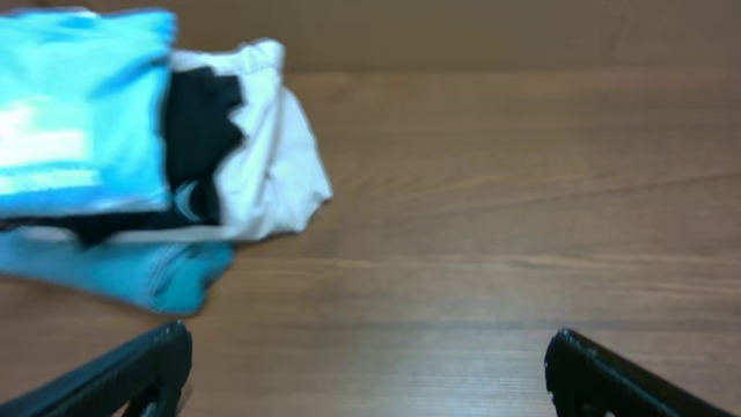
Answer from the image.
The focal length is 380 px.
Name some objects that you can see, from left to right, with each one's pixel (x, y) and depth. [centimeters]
- blue folded shirt: [82, 93], 30.8 cm
- teal folded cloth: [168, 278], 35.4 cm
- black folded cloth: [198, 132], 37.4 cm
- white folded cloth: [273, 182], 42.4 cm

